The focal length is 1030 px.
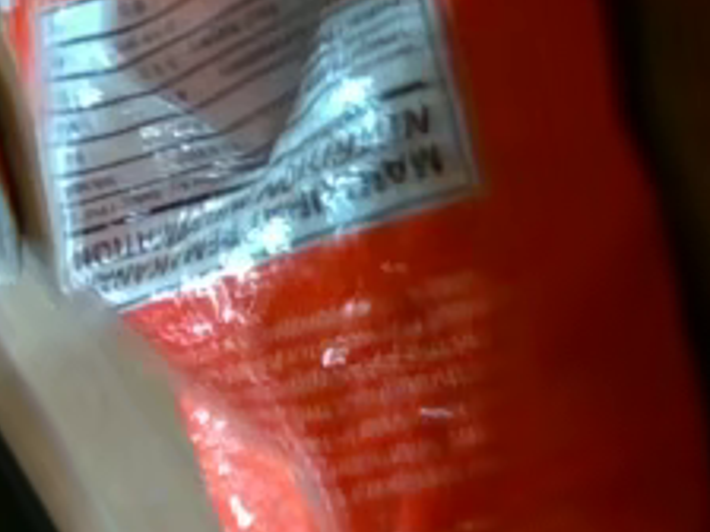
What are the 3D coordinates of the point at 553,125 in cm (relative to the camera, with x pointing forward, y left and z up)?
(8.1, -1.5, 1.1)

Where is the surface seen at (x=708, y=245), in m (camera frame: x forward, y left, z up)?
(0.094, -0.032, 0.002)

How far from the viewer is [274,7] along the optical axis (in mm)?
80

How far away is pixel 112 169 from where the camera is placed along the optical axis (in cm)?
8.9

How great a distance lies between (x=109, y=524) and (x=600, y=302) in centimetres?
30.2

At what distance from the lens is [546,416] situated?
81mm

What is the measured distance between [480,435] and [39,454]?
1.216ft

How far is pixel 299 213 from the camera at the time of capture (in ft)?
0.268

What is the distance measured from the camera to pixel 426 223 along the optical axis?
0.258 feet

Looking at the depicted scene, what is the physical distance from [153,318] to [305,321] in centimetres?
1.7

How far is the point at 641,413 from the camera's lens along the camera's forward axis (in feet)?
0.278

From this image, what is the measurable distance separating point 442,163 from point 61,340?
260mm

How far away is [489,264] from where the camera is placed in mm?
79

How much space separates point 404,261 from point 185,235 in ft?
0.066

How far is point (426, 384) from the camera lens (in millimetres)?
80

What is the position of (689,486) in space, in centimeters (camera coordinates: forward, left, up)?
(8.7, -2.7, -1.8)

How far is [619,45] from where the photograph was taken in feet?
0.305
